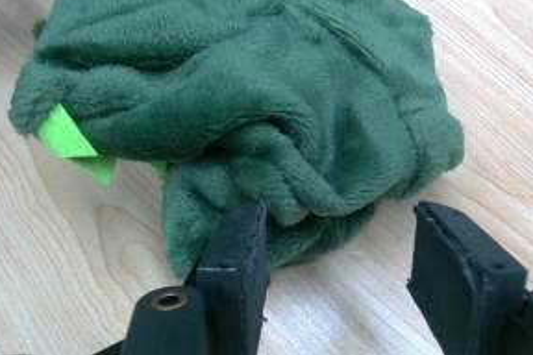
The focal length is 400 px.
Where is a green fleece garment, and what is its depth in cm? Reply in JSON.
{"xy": [261, 84], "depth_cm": 10.3}
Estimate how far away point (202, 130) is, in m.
0.10
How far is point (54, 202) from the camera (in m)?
0.15
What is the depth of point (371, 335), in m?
0.14
